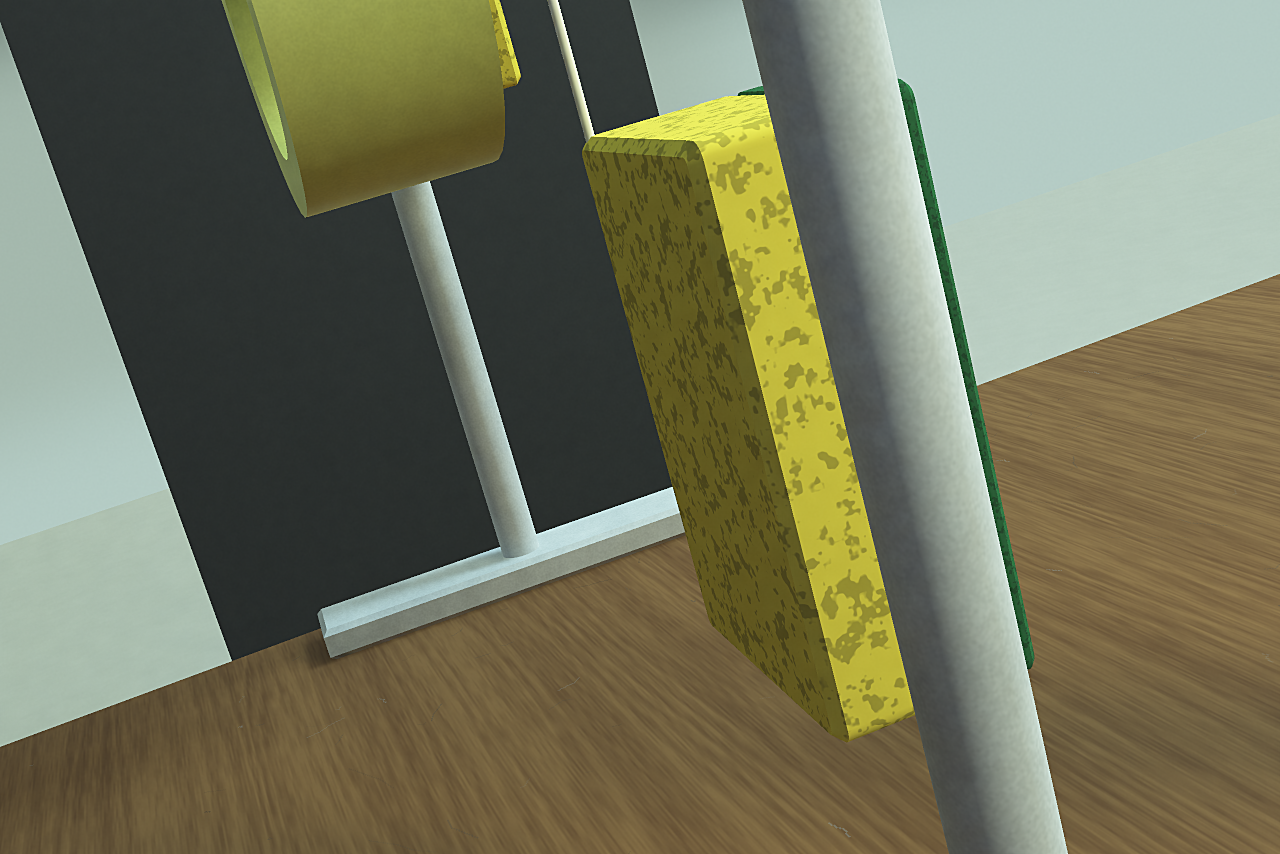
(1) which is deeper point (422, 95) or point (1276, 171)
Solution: point (1276, 171)
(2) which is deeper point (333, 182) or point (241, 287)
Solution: point (241, 287)
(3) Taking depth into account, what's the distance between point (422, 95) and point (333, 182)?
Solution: about 0.1 feet
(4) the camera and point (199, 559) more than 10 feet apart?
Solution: nope
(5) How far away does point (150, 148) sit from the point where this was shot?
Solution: about 4.2 feet
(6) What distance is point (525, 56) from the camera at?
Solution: about 4.5 feet
